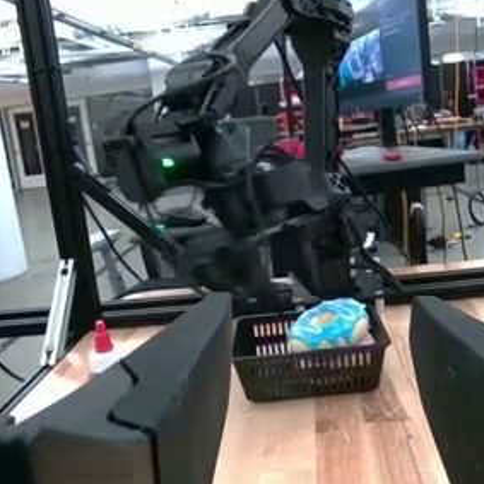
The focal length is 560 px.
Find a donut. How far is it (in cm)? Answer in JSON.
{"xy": [332, 324], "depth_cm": 54.5}
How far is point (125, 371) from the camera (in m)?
0.07
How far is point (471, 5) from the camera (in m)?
4.86
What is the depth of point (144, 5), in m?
4.74
